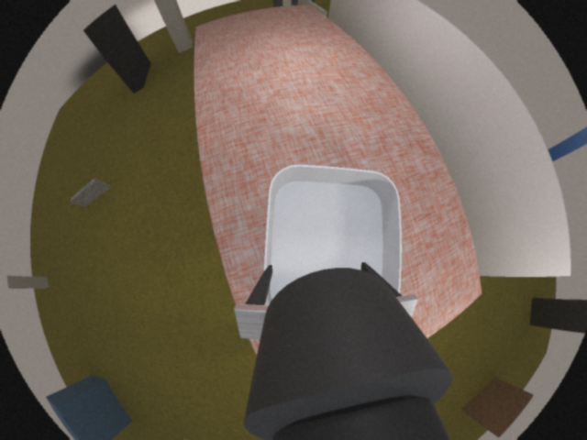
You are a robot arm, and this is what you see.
front-most of point (x=494, y=186), point (x=134, y=86): point (x=494, y=186)
estimated 3D distance, point (x=497, y=214) to the bin seen at (x=331, y=224) (cm): 51
3D distance between point (x=159, y=105) and point (x=494, y=186) (cm): 229
camera depth of the bin seen at (x=331, y=224) (cm): 36
